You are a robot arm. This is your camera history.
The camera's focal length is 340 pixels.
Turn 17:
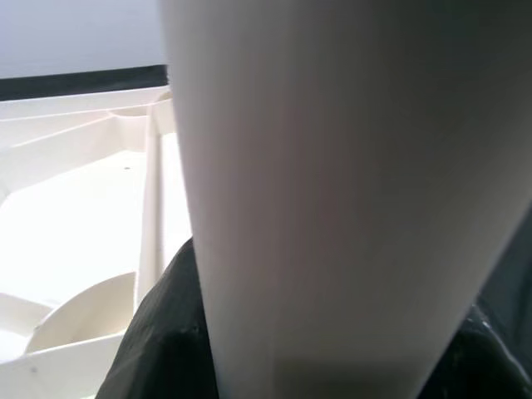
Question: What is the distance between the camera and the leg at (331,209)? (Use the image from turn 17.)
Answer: approximately 4.8 centimeters

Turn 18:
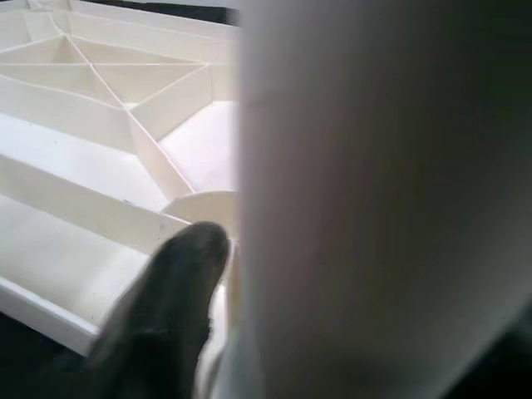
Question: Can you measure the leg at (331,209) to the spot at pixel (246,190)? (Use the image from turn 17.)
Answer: approximately 1.3 centimeters

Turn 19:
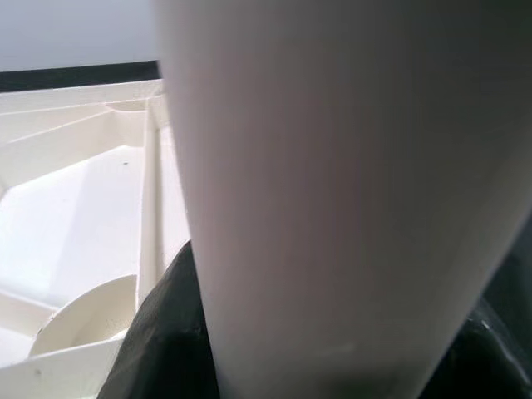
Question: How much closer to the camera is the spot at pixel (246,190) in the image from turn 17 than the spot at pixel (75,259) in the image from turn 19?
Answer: 11.7 centimeters

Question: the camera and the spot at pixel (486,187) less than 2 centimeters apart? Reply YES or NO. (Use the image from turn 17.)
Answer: NO

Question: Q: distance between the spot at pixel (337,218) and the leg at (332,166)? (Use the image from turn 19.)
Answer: approximately 0.8 centimeters

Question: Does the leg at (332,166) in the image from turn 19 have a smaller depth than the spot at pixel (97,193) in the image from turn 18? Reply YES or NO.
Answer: YES

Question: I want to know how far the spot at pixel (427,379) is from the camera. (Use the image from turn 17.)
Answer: approximately 6.4 centimeters

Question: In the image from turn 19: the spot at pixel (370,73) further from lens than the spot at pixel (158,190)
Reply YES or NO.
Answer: NO

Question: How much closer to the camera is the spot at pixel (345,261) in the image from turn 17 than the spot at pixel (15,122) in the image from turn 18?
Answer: 17.8 centimeters

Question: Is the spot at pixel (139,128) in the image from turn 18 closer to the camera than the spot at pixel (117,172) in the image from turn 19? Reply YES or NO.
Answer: YES

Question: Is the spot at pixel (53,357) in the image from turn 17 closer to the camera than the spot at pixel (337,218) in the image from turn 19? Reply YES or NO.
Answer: NO

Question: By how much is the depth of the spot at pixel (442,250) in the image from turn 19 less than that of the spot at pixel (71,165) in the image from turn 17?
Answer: 21.3 centimeters

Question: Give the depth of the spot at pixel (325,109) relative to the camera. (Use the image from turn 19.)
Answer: approximately 4.3 centimeters

